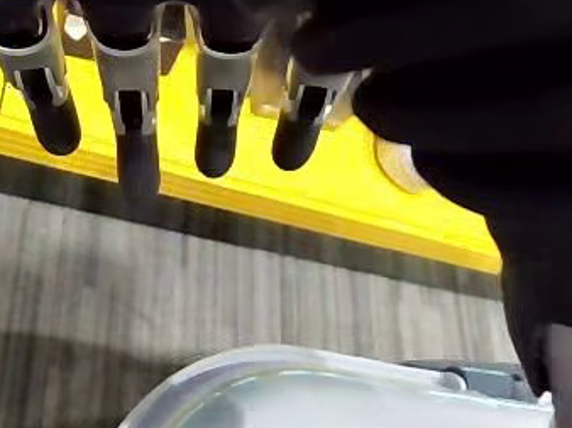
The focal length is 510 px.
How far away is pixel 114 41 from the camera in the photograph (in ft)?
0.39

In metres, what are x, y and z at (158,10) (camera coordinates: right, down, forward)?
(-0.028, -0.044, 0.111)

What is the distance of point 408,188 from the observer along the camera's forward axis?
0.59 m

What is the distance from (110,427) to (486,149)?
57.2cm

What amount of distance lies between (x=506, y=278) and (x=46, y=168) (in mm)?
614

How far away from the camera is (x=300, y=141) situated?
171mm

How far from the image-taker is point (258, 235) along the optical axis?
0.73m

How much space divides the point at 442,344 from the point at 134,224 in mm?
520

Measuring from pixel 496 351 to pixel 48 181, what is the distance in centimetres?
75.1

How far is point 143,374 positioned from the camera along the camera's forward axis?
0.58 m

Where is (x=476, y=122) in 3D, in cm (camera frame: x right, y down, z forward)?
(2.3, -1.1, 6.7)

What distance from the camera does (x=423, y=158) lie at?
8.3 cm

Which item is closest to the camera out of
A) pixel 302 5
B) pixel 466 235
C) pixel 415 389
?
pixel 302 5

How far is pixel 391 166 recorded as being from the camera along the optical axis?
571 mm

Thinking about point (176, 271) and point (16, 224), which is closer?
point (16, 224)

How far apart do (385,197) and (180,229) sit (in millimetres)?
269

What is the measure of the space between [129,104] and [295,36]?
8.0cm

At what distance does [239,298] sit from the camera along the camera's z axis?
676mm

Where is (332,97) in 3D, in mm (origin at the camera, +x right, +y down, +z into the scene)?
(13, -34, 153)

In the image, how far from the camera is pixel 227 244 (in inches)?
27.45

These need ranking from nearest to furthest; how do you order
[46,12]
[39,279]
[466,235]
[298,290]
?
[46,12] → [39,279] → [466,235] → [298,290]

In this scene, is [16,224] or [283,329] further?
[283,329]

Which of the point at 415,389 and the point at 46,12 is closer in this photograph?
the point at 46,12
